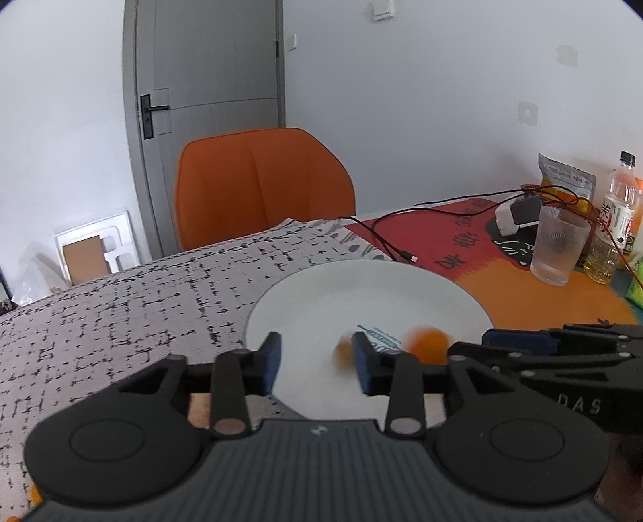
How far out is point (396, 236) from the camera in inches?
18.88

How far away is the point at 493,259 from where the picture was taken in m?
0.410

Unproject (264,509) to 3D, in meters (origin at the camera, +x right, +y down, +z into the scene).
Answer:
(-0.009, 0.039, 0.036)

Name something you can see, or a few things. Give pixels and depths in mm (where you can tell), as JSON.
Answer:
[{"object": "white plate", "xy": [321, 289], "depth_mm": 298}, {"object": "white charger", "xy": [514, 212], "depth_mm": 461}, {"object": "orange chair", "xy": [261, 185], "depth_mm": 735}, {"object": "snack bag", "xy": [563, 176], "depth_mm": 442}, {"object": "bottle", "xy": [615, 224]}, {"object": "black cable", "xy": [385, 240]}]

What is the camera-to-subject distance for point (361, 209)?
1243 millimetres

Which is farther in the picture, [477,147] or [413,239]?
[477,147]

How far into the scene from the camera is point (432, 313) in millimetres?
272

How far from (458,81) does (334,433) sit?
2.989ft

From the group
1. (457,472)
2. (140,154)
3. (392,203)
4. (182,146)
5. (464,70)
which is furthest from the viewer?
(182,146)

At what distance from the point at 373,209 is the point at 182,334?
3.353ft

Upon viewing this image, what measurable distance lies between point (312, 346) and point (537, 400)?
207mm

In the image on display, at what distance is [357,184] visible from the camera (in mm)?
1218

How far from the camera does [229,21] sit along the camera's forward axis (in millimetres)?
1137

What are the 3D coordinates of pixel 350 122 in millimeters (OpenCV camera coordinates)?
(130, -599, 1121)

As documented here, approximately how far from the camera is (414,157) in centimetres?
90.7

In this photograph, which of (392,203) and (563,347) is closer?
(563,347)

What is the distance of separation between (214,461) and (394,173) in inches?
42.54

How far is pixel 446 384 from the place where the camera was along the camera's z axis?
8.6 centimetres
